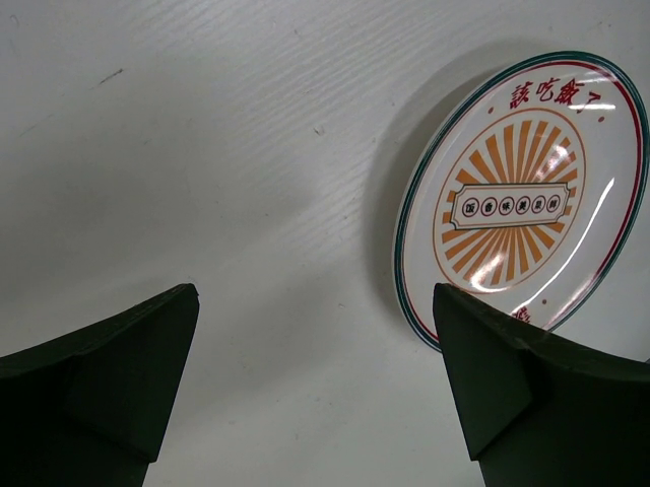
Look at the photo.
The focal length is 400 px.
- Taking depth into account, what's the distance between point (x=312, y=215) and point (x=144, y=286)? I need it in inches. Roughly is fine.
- 3 in
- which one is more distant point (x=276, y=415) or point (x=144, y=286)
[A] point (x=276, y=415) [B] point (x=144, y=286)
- A
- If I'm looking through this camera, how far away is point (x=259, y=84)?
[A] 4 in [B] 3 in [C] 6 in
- C
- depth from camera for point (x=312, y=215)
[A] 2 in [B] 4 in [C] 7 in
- C
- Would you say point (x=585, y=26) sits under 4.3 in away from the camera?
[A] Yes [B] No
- B
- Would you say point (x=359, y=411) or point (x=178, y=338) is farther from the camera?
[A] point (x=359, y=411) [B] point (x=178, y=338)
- A
